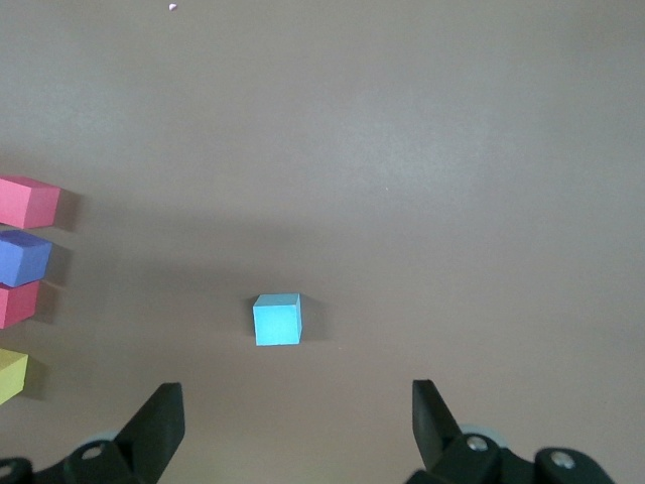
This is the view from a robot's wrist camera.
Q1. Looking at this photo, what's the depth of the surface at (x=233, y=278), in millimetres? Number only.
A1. 599

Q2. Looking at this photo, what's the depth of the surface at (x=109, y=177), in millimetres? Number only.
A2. 577

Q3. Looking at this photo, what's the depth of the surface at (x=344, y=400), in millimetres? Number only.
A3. 627

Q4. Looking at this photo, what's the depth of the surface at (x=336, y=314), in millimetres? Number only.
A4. 605

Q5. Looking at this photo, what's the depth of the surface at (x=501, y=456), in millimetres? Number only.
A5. 100

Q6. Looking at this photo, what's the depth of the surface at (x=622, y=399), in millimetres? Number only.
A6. 620

